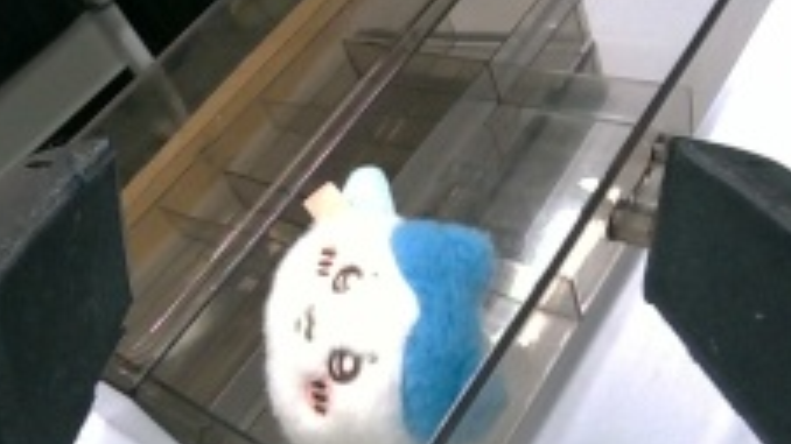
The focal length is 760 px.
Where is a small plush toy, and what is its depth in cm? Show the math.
Position in the image: (372, 333)
Edge pixels: (274, 279), (468, 376)
Size in the image = √((468 − 274)² + (376 − 279)²) = 217 px
Actual size ≈ 5.3 cm
Distance from the camera = focal length × actual size / size in the image = 760 × 5.3 / 217 = 18.6 cm
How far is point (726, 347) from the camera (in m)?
0.096
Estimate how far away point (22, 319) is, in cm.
7.9
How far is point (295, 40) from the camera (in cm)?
34.6
